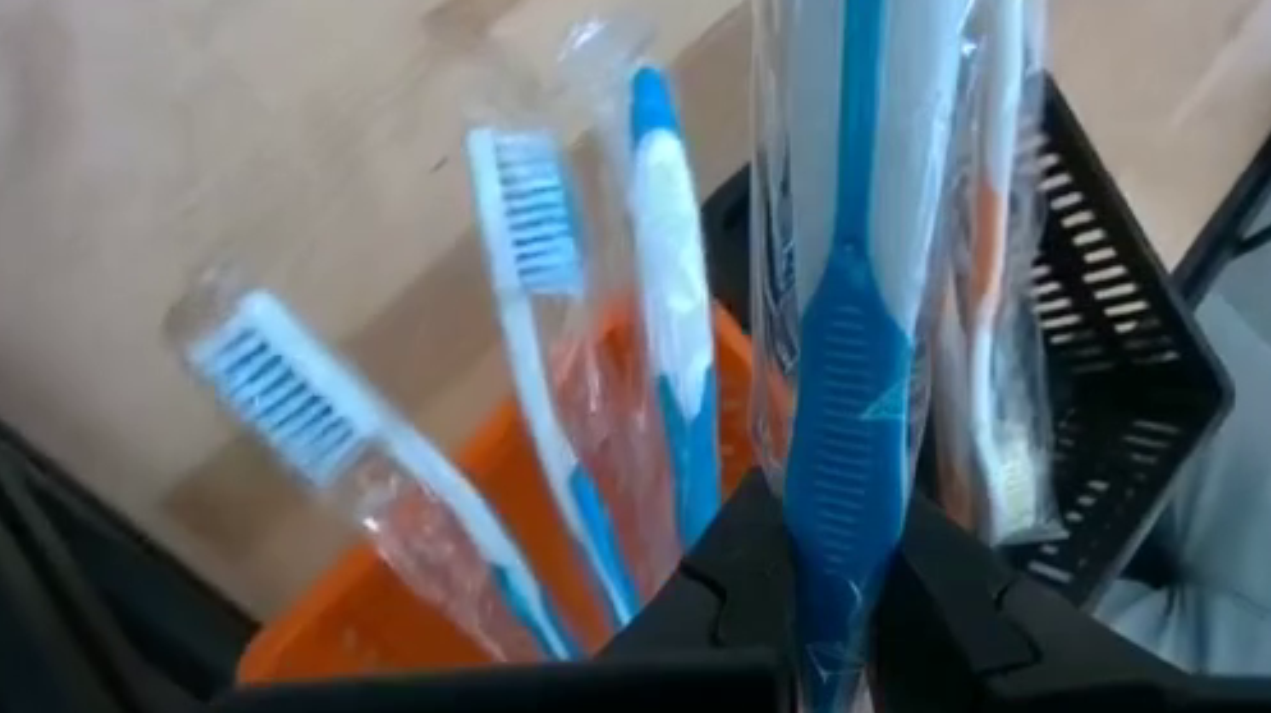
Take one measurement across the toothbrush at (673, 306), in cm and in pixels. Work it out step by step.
Physical span: about 1.3 cm
Opposite edges: (640, 310), (709, 302)
Span in pixels = sqrt((709 - 640)^2 + (310 - 302)^2) = 69 px
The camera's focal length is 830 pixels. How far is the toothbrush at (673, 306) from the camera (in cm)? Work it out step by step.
Depth = focal length * physical span / span in pixels = 830 * 1.3 / 69 = 15.6 cm
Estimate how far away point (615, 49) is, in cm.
23.1
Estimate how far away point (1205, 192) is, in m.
0.339
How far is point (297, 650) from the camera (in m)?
0.138
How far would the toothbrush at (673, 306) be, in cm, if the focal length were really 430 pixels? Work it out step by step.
Depth = focal length * physical span / span in pixels = 430 * 1.3 / 69 = 8.1 cm
